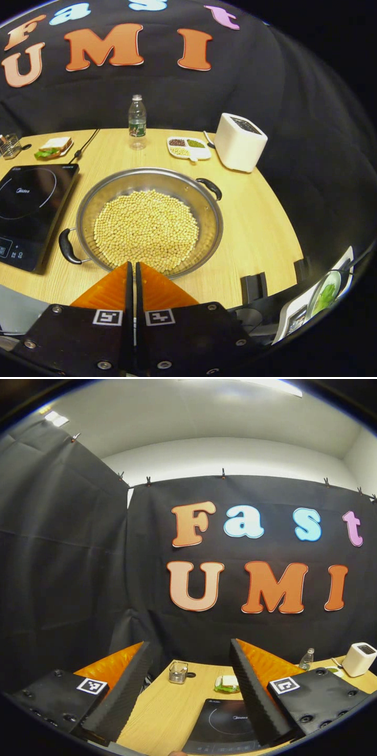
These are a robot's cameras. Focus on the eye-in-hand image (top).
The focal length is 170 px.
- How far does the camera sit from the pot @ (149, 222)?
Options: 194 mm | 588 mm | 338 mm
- 338 mm
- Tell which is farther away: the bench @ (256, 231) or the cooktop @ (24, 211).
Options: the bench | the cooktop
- the bench
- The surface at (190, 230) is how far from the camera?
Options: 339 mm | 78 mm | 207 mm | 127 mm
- 339 mm
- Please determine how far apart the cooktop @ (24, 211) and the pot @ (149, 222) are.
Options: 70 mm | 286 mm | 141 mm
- 286 mm
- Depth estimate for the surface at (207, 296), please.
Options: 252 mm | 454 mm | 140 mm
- 252 mm
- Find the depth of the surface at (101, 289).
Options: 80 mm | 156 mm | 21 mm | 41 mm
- 80 mm
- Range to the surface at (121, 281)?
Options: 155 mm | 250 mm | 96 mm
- 96 mm
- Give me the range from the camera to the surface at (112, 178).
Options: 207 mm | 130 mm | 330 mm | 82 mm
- 330 mm
